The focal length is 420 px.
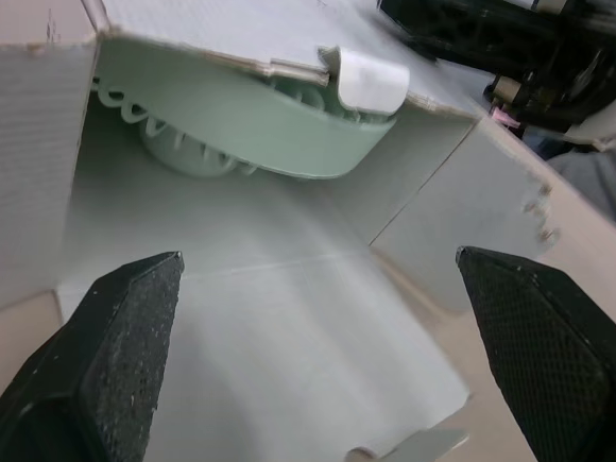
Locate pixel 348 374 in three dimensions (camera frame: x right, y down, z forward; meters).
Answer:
(0.015, 0.052, 0.150)

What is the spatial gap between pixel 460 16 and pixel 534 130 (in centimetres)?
6.2

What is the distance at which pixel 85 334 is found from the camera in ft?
0.20

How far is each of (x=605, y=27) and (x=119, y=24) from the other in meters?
0.17

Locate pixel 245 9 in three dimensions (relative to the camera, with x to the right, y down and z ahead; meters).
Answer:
(-0.018, -0.064, 0.121)

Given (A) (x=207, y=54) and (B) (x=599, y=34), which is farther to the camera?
(B) (x=599, y=34)

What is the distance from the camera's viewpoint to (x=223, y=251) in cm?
16.0

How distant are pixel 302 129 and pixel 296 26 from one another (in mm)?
33

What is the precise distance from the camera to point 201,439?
0.350 feet

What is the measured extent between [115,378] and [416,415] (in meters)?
0.12

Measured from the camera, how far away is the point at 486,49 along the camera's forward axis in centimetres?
17.6

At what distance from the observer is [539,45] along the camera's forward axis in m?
0.17

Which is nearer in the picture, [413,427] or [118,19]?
[118,19]

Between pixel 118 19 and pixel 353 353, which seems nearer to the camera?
pixel 118 19

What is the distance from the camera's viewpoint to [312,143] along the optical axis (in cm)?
13.1

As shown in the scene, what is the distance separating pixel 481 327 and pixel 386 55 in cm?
9.8

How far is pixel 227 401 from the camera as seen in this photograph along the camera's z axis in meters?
0.12

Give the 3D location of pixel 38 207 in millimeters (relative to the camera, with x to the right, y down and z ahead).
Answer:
(-61, -5, 92)

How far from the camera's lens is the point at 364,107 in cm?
12.4

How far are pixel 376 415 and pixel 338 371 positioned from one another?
2.0cm

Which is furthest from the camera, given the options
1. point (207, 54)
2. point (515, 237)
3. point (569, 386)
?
point (515, 237)

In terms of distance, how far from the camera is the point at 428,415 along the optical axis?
154mm

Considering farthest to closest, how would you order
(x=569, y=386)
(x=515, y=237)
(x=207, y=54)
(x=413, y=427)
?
(x=515, y=237)
(x=413, y=427)
(x=207, y=54)
(x=569, y=386)
